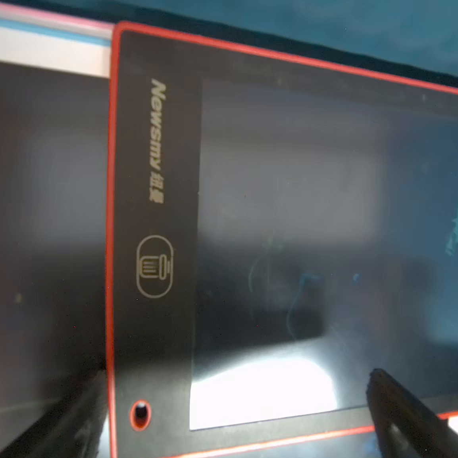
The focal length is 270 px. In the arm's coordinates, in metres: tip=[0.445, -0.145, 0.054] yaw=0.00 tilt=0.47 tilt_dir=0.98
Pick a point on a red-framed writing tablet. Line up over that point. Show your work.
Red-framed writing tablet: pixel (341, 226)
Where the gripper would land: (233, 371)
Gap right in the image ≈ 0.045 m
Gap up in the image ≈ 0.052 m
Image right, in the arm's axes = (cos(yaw), sin(yaw)) = (cos(0.00), sin(0.00)) = (1.000, 0.000)
Image up, in the arm's axes = (-sin(yaw), cos(yaw)) = (0.000, 1.000)
Move = gap right * image right + gap up * image up = 0.045 * (1.000, 0.000) + 0.052 * (0.000, 1.000) = (0.045, 0.052) m
New position = tip + move = (0.445, -0.145) + (0.045, 0.052) = (0.490, -0.093) m
Length of the move = sqrt(0.045^2 + 0.052^2) = 0.069 m
Already lined up (within 0.02 m)? 0.069 >= 0.02, so no
